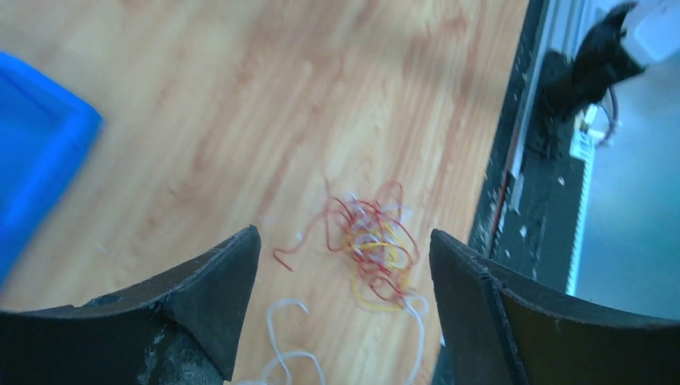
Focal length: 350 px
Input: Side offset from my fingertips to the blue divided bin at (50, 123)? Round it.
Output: 34 cm left
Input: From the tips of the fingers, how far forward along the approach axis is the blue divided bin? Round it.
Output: about 23 cm
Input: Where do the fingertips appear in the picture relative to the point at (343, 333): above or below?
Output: above
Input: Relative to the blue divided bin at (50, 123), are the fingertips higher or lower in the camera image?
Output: lower
